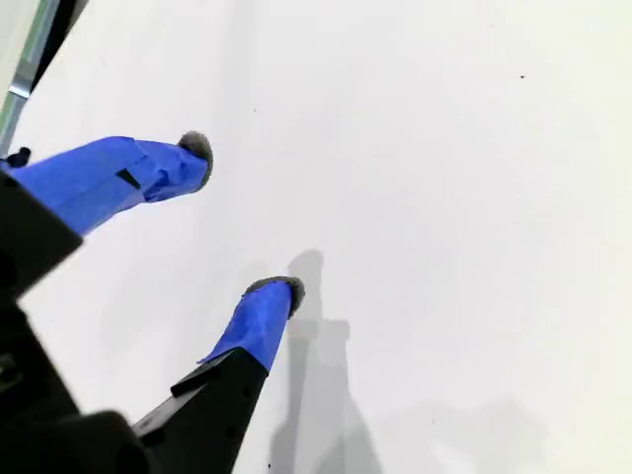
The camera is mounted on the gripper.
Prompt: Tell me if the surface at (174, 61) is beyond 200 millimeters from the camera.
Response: yes

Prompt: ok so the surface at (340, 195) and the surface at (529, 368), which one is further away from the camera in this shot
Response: surface at (340, 195)

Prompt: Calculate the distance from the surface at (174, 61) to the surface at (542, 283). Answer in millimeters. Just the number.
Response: 307

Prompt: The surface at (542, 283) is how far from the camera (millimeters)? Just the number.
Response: 116

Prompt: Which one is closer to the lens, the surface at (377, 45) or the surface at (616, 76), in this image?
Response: surface at (616, 76)

